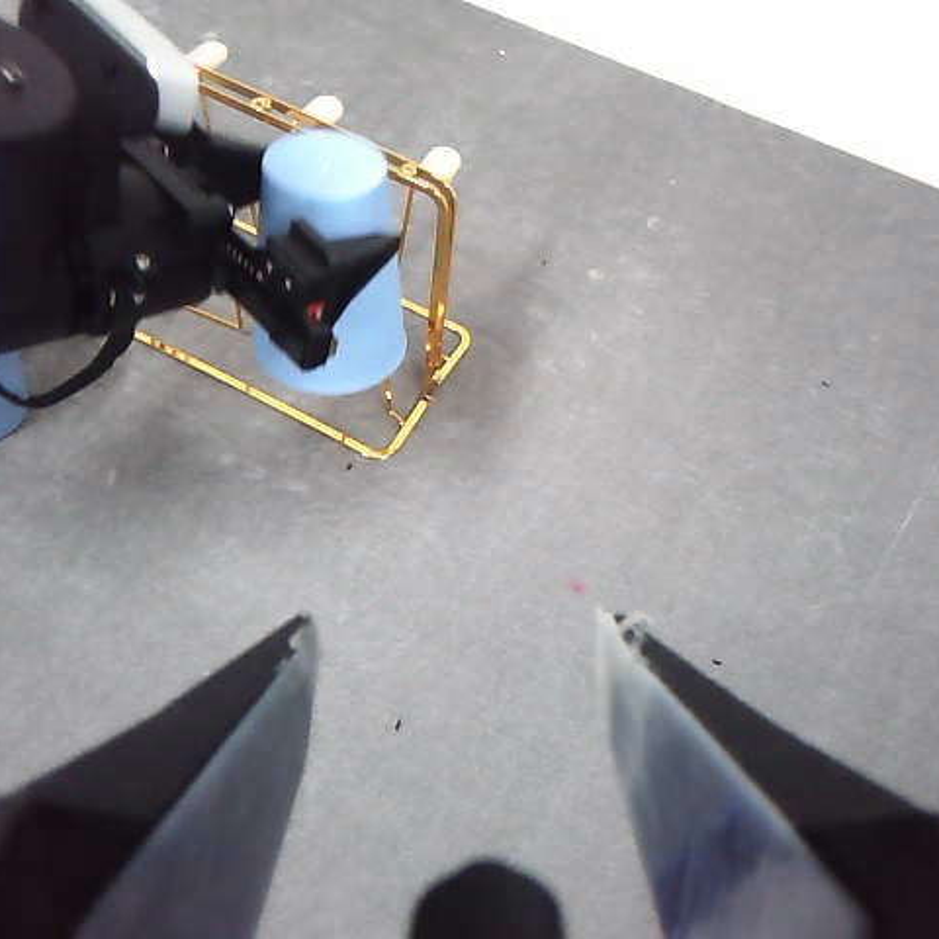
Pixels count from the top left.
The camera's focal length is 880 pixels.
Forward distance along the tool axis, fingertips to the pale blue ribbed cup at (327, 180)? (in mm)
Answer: 247 mm
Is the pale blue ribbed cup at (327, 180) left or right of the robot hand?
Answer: left
